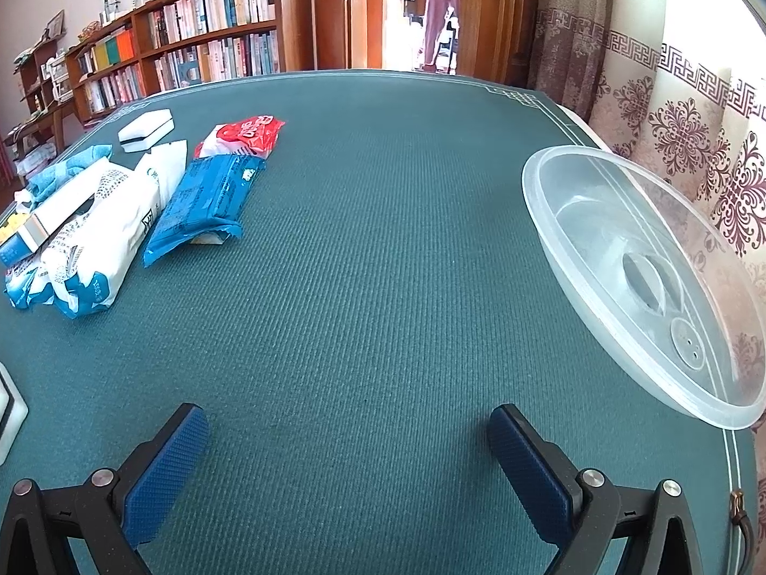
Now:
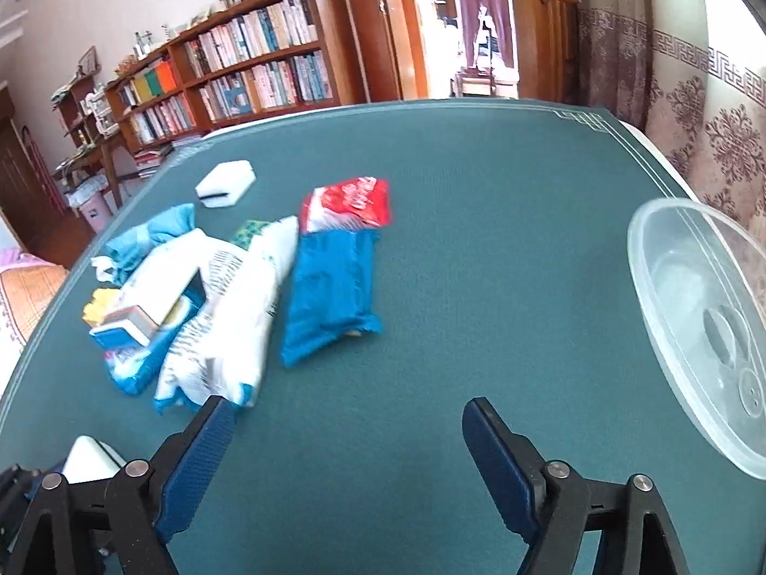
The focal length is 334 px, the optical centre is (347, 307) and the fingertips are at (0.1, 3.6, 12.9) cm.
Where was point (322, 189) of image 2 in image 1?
[222, 125]
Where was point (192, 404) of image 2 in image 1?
[60, 303]
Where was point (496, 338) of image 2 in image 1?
[365, 249]
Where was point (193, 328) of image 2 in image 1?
[70, 226]
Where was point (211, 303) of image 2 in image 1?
[91, 208]
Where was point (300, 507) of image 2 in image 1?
[131, 406]
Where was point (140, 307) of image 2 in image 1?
[35, 215]
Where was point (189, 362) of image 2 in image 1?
[59, 254]
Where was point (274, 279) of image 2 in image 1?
[155, 195]
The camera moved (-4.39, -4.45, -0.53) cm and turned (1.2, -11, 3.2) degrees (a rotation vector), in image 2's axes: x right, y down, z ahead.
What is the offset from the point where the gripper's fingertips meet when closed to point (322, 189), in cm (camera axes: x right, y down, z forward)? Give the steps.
In image 1: (222, 125)
Lens distortion: too large to triangulate
Depth ≈ 25.3 cm
Right of the camera ≈ -2.0 cm
Down from the camera ≈ -9.5 cm
Offset = (right, down, depth) − fingertips = (-2.0, -9.5, 25.3) − (0.1, 3.6, 12.9) = (-2.1, -13.1, 12.4) cm
Between the fingers? no
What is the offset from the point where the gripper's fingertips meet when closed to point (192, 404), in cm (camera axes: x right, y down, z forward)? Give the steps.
In image 1: (60, 303)
Lens distortion: too large to triangulate
Depth ≈ 16.8 cm
Right of the camera ≈ -8.8 cm
Down from the camera ≈ 5.5 cm
Offset = (right, down, depth) − fingertips = (-8.8, 5.5, 16.8) − (0.1, 3.6, 12.9) = (-8.9, 1.9, 3.9) cm
Between the fingers? no
